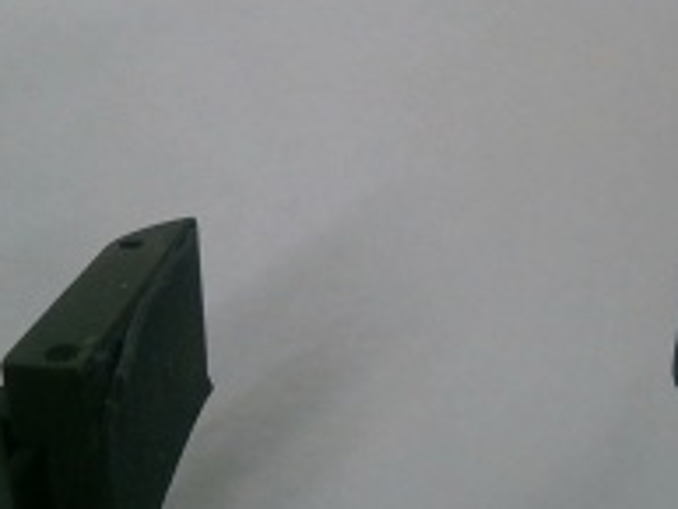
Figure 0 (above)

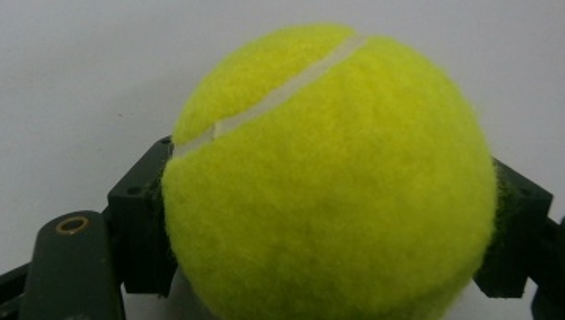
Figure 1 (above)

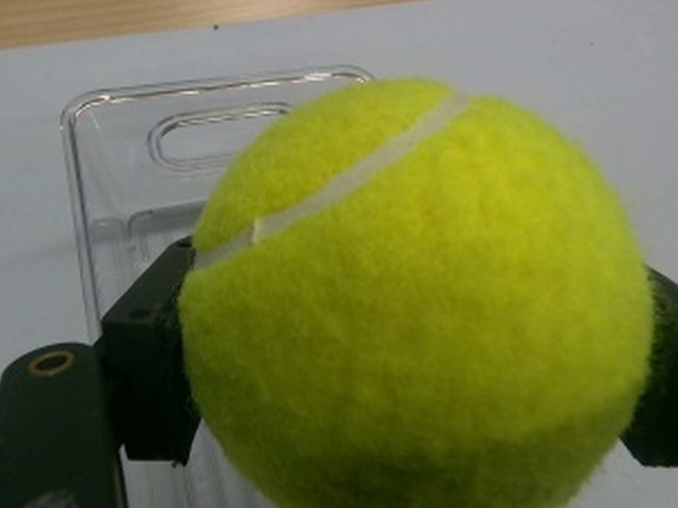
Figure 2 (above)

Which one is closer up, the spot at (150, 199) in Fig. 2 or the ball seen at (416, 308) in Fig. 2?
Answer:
The ball seen at (416, 308) in Fig. 2
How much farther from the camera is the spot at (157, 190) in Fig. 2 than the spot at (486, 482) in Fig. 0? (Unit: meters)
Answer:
0.066 m
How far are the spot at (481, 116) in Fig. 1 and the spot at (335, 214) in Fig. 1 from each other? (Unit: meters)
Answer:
0.118 m
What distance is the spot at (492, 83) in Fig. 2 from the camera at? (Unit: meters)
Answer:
0.280 m
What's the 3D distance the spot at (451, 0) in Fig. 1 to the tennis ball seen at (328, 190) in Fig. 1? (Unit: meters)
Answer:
0.151 m
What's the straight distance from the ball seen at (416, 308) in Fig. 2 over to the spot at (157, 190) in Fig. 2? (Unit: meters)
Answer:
0.204 m
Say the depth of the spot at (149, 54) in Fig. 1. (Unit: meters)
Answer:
0.124 m
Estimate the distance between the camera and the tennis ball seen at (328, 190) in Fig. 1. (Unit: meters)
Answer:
0.039 m
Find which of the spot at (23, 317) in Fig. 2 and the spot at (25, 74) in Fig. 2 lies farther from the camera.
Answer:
The spot at (25, 74) in Fig. 2
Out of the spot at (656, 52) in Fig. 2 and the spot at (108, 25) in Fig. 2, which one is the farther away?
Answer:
The spot at (656, 52) in Fig. 2
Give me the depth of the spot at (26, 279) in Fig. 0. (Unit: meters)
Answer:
0.147 m
